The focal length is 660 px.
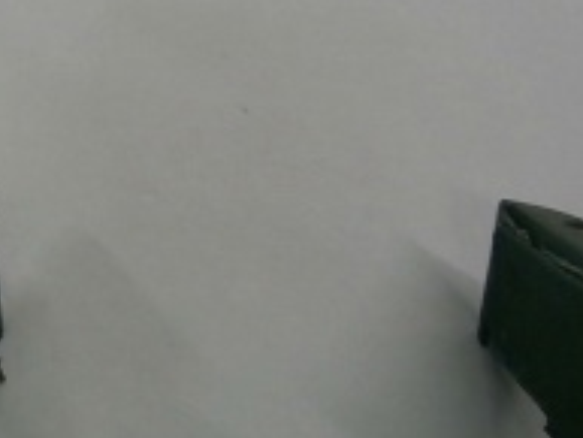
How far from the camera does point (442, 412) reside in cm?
10.5

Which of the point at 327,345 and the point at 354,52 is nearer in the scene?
the point at 327,345

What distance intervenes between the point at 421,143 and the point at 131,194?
0.180 feet

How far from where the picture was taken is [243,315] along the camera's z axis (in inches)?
4.19

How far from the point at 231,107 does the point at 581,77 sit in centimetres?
7.1

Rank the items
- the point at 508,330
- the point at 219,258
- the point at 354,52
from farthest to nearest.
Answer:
the point at 354,52 > the point at 219,258 > the point at 508,330

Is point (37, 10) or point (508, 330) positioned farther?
point (37, 10)

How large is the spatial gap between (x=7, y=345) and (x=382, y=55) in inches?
3.56

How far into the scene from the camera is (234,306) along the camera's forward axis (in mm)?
107

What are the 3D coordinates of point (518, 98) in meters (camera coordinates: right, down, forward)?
(0.044, -0.024, 0.137)

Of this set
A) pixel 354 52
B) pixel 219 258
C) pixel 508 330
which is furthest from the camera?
pixel 354 52

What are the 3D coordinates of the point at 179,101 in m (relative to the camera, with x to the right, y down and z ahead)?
(-0.022, -0.023, 0.124)

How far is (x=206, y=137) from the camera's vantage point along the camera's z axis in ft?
0.396

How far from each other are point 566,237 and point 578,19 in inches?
3.29

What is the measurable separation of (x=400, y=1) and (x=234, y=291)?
0.076 meters

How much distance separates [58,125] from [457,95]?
7.7cm

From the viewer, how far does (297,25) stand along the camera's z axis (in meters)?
0.137

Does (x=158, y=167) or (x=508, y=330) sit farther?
(x=158, y=167)

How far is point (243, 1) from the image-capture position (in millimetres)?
138

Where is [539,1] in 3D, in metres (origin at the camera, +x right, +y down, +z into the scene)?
(0.052, -0.047, 0.150)

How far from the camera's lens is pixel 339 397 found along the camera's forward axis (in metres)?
0.103

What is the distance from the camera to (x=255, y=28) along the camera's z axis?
0.443ft

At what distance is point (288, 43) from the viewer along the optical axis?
134 mm
